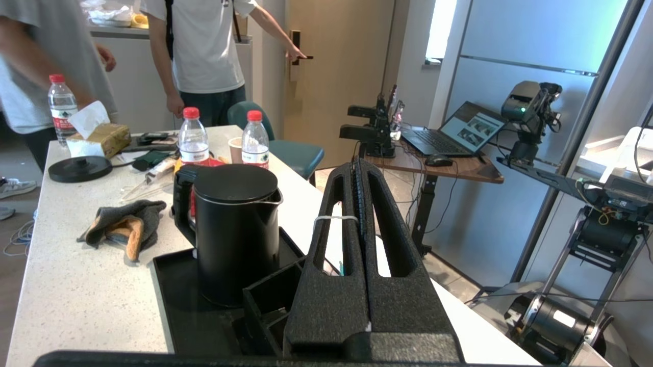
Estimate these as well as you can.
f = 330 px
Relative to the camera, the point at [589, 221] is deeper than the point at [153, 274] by 16.9 inches.
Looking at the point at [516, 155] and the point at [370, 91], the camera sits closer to the point at [516, 155].
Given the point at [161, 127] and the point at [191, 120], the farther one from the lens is the point at [161, 127].
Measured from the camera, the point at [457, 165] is 47.1 inches away.
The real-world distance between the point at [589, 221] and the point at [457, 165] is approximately 16.7 inches.
